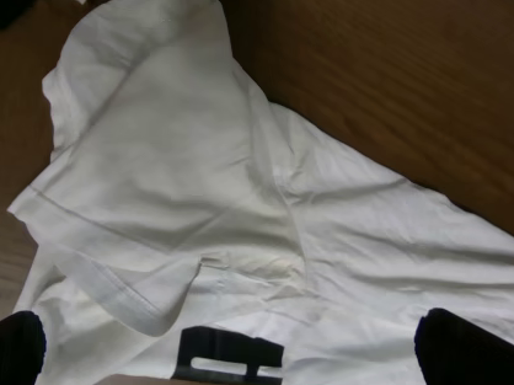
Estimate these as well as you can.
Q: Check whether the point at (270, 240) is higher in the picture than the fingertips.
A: yes
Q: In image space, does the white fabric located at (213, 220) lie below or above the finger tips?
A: above
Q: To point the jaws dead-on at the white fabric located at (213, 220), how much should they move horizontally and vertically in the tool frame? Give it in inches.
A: left 0.5 inches / down 2.8 inches
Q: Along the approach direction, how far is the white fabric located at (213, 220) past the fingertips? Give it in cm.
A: approx. 17.4 centimeters
